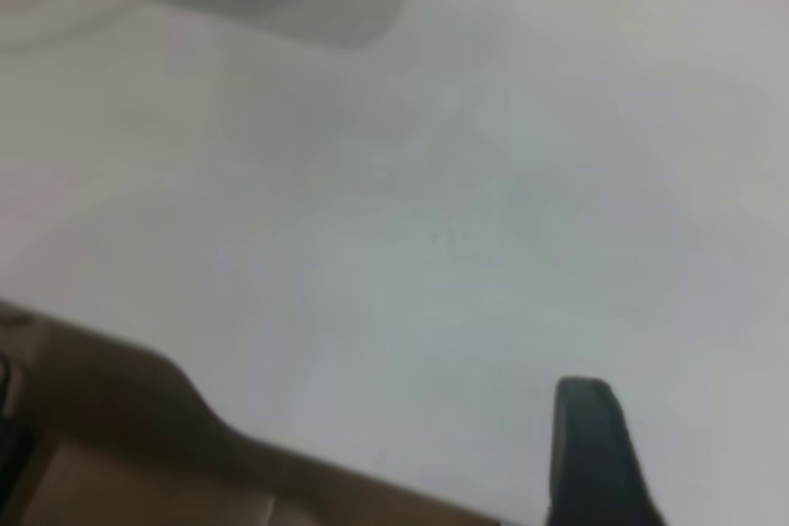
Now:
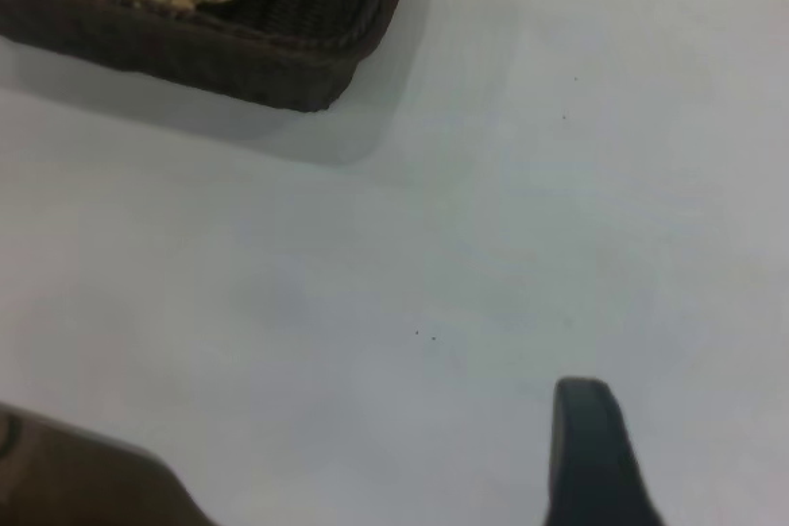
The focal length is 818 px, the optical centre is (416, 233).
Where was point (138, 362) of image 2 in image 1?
[142, 257]
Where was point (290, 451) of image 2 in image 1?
[301, 350]
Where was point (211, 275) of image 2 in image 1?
[215, 165]
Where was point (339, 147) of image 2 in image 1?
[350, 23]
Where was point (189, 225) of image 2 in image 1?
[190, 110]
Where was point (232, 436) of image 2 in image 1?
[242, 334]
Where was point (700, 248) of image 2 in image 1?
[739, 138]
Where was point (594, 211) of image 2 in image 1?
[626, 96]
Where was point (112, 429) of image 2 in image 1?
[118, 326]
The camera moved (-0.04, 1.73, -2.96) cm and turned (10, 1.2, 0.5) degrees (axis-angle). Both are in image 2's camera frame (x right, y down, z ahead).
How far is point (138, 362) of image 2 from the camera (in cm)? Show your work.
Match in image 1: (142, 257)
Lens distortion: small
With the camera's turn undone = (142, 257) rotated by (-10, -1.2, -0.5) degrees = (118, 405)
Parallax in y = 405 - 362 = 43 px
Pixels from centre = 405 - 233 = 172 px
Depth = (focal length · move down - pixels from centre · move ahead) / parallax = (818 · 1.73 - 172 · (-2.96)) / 43 = (1415.14 - (-509.12)) / 43 = 1924.26 / 43 = 44.8 cm
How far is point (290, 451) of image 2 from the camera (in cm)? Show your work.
Match in image 1: (301, 350)
Lens distortion: small
With the camera's turn undone = (301, 350) rotated by (-10, -1.2, -0.5) degrees = (280, 503)
Parallax in y = 503 - 451 = 52 px
Pixels from centre = 503 - 233 = 270 px
Depth = (focal length · move down - pixels from centre · move ahead) / parallax = (818 · 1.73 - 270 · (-2.96)) / 52 = (1415.14 - (-799.2)) / 52 = 2214.34 / 52 = 42.6 cm
